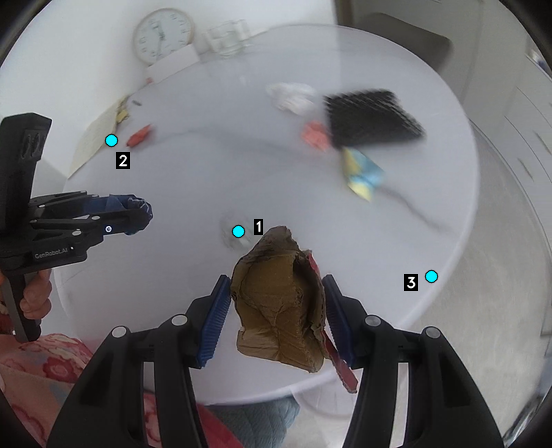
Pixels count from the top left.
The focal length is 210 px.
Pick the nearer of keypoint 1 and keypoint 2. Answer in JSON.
{"answer": "keypoint 1"}
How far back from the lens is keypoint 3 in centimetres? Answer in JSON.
{"answer_cm": 17}
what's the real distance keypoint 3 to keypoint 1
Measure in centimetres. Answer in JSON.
{"answer_cm": 22}
